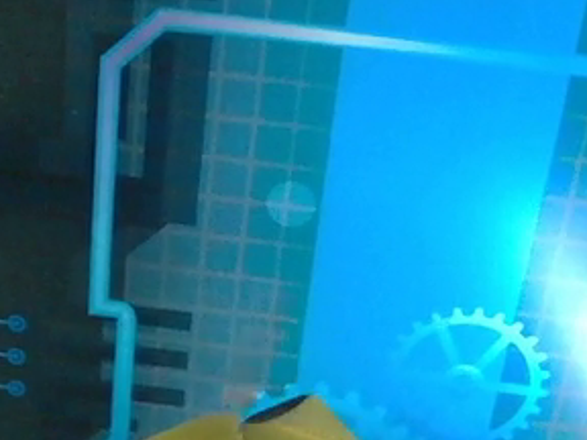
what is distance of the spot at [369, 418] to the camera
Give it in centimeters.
79.7 centimeters
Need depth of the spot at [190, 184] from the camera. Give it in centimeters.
71.2 centimeters
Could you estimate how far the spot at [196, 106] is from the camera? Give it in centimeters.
68.7 centimeters
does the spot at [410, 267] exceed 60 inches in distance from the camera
no
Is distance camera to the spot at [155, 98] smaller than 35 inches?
yes
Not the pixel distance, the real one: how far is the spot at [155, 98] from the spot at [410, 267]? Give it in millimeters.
276 millimeters
